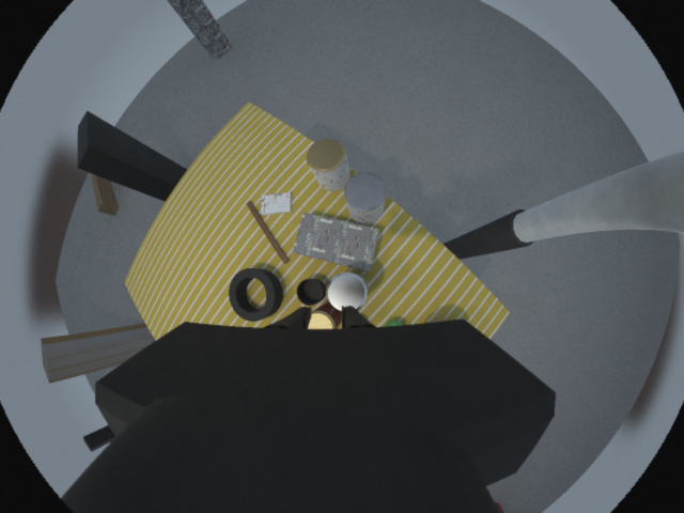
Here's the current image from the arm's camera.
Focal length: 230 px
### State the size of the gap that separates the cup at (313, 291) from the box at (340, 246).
4 centimetres

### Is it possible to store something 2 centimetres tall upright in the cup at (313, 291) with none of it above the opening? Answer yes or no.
yes

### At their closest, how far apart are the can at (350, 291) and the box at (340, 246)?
1 centimetre

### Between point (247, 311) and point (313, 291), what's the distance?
15 centimetres

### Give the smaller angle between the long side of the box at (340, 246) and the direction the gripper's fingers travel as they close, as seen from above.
16°

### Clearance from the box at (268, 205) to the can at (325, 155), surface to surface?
7 centimetres

